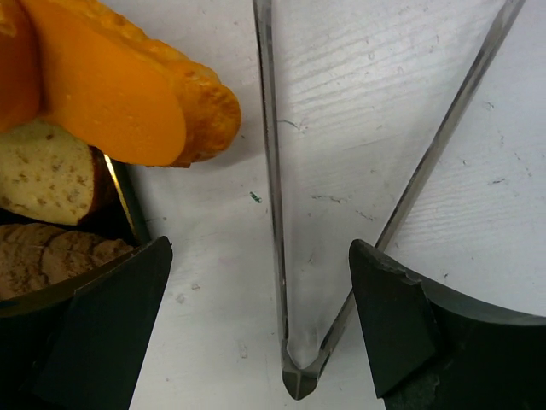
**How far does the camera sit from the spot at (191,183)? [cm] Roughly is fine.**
Approx. 20cm

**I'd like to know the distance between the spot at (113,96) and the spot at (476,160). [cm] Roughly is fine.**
Approx. 17cm

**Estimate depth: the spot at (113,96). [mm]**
Approx. 133mm

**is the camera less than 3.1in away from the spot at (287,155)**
No

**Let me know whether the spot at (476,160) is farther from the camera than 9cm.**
Yes

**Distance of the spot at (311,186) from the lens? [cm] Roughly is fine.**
Approx. 18cm

